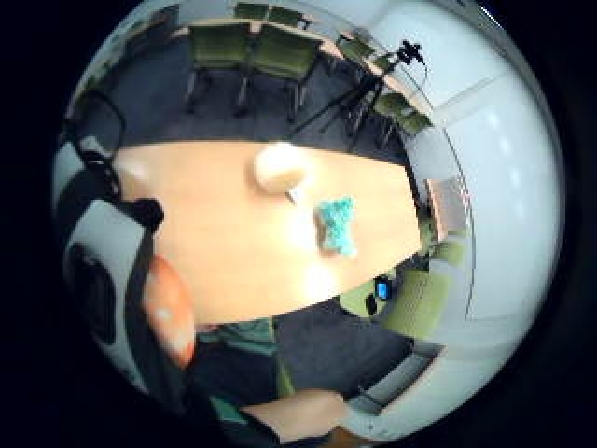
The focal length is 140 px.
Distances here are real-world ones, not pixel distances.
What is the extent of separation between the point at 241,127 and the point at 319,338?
2.15 metres

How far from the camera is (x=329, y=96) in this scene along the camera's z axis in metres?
1.64

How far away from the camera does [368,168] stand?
0.51 meters

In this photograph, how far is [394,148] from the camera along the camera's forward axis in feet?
6.60

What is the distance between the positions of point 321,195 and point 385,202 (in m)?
0.31

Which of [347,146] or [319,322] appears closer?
[319,322]

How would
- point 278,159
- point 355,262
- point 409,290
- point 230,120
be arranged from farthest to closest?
point 230,120, point 409,290, point 355,262, point 278,159

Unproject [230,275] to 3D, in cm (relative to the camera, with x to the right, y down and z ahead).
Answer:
(-16.8, 13.9, 28.7)

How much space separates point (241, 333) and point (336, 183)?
63.3cm

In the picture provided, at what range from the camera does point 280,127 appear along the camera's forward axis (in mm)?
1235

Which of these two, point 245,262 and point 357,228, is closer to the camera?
point 245,262

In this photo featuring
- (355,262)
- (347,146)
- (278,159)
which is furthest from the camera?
(347,146)

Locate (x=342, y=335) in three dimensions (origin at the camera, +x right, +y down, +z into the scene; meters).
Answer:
(0.423, 1.291, 1.185)

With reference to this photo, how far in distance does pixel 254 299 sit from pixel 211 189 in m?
0.28

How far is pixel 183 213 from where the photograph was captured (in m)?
0.26

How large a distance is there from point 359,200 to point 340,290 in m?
0.30

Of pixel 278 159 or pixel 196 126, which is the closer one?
pixel 278 159

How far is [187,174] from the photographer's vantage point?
27.3 centimetres

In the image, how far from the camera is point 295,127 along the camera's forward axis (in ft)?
4.28

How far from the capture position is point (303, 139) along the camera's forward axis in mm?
1333

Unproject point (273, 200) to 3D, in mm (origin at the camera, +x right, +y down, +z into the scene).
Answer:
(-75, -38, 351)

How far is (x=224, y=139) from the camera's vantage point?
3.325 ft

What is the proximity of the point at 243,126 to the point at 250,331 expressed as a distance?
1477 mm
